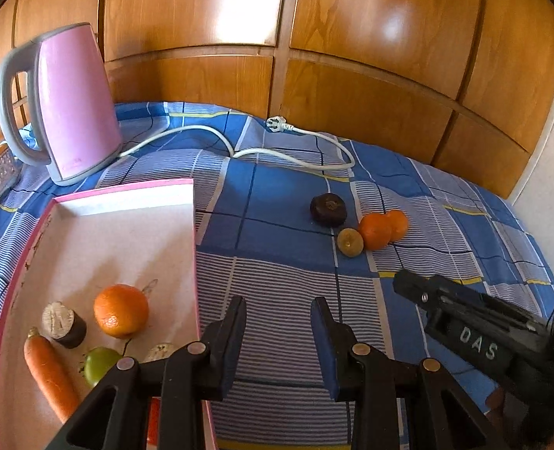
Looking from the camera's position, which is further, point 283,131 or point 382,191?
point 283,131

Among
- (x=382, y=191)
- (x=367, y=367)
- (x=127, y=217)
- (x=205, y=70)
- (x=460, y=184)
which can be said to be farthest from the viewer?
(x=460, y=184)

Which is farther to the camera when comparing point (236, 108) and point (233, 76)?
point (236, 108)

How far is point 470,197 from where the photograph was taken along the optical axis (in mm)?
384

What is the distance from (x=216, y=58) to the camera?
13.97 inches

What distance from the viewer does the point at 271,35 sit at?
32.7cm

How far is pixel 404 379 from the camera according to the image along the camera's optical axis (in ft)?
0.199

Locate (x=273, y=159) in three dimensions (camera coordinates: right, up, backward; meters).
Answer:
(-0.005, 0.088, -0.315)

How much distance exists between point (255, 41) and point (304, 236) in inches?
14.24

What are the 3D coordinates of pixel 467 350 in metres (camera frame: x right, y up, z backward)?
(0.080, -0.051, -0.065)

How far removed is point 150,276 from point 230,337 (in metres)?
0.128

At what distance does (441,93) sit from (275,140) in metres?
0.377

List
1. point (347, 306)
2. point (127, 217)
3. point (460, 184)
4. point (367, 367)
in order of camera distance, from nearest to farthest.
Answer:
point (367, 367)
point (347, 306)
point (127, 217)
point (460, 184)

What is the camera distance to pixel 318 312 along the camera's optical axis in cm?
10.3

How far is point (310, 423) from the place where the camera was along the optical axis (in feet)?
0.373

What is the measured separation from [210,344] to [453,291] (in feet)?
0.421

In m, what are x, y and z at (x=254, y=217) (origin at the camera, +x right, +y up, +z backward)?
(-0.024, 0.007, -0.250)

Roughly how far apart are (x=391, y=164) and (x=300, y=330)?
1.146ft

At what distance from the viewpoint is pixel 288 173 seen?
0.305 metres

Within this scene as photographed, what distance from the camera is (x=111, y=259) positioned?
180 millimetres

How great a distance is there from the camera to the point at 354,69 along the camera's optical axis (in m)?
0.361

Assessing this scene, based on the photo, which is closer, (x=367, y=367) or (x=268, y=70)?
(x=367, y=367)

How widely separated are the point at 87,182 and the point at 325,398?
376 mm
